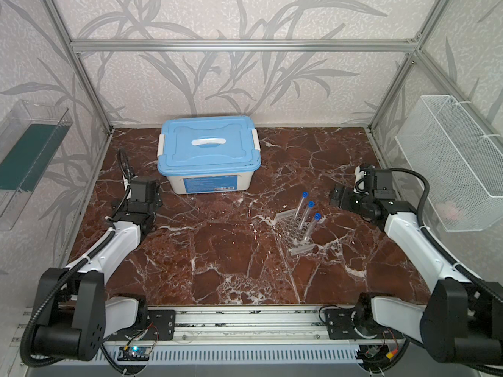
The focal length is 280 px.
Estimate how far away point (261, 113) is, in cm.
123.9
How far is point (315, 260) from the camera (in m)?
0.867
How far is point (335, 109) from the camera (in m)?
1.229
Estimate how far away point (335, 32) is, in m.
0.957
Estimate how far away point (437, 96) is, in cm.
81.1
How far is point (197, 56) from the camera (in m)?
1.028
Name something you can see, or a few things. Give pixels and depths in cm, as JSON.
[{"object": "clear acrylic test tube rack", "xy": [299, 241], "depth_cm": 90.1}, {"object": "pink item in basket", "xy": [449, 209], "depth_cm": 74.4}, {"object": "white wire mesh basket", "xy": [466, 170], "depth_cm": 64.7}]
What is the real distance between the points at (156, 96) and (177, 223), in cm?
53.3
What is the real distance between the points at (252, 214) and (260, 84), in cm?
51.4
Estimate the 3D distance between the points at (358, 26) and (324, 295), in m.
0.868
